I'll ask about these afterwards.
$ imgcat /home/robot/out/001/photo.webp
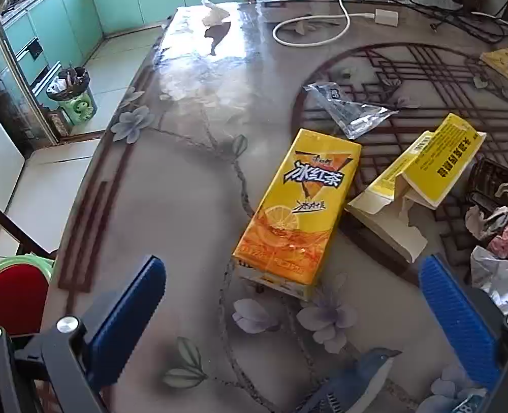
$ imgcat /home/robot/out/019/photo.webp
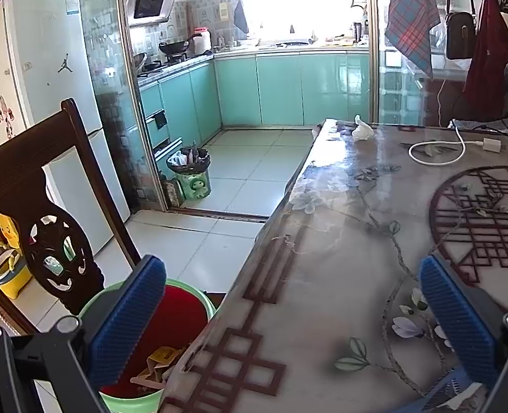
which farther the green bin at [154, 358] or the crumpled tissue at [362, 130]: the crumpled tissue
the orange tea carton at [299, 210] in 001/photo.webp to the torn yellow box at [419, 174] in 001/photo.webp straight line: 0.094 metres
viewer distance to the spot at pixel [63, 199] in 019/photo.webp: 1.398 metres
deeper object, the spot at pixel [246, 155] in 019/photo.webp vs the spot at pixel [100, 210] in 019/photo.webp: the spot at pixel [246, 155] in 019/photo.webp
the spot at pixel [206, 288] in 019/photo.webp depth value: 1.375 metres
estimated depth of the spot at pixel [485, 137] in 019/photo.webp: 0.610 metres
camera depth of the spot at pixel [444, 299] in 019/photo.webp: 0.084 metres
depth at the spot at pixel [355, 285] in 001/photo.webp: 0.221 metres
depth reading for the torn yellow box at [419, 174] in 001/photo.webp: 0.210 metres
